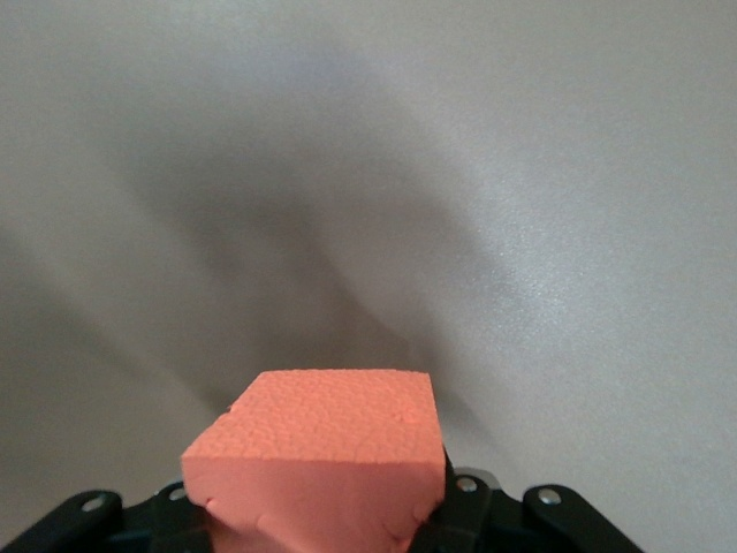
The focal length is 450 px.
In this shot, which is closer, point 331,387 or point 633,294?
point 331,387

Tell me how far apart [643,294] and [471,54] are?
10.9cm

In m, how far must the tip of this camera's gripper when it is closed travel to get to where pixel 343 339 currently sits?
0.04

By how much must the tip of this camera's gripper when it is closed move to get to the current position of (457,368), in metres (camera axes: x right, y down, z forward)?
(0.045, -0.024, 0.013)

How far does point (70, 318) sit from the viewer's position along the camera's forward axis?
189mm

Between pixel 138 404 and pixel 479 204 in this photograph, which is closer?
pixel 479 204

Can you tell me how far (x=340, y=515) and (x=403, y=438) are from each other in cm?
2.3

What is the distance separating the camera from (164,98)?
0.17m

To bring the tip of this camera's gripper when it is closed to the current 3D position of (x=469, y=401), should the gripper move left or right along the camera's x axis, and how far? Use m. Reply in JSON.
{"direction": "right", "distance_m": 0.050}

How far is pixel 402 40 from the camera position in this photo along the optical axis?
161 mm

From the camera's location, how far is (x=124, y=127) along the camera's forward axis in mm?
175

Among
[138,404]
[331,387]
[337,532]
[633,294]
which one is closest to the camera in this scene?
[337,532]

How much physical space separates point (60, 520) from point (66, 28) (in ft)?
0.57

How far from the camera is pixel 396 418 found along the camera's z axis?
0.12 m

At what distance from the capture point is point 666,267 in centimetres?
16.3

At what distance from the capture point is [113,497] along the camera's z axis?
0.347 ft

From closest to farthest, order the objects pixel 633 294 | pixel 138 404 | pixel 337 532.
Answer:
pixel 337 532, pixel 633 294, pixel 138 404

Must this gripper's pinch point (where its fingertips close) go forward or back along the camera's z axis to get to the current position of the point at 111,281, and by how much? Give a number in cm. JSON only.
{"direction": "forward", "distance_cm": 2.1}

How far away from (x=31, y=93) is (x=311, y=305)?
0.14 m

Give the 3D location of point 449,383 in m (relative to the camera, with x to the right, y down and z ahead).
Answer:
(0.031, 0.042, 0.177)

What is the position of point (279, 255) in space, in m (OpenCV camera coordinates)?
(-0.036, -0.009, 0.177)

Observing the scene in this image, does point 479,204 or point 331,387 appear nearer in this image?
point 331,387

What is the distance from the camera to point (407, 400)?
0.13 m

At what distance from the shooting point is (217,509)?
10.4cm

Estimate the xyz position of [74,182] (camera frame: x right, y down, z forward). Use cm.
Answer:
(-12.1, -3.9, 18.1)

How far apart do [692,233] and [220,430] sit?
0.17 m

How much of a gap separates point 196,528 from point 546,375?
0.13 meters
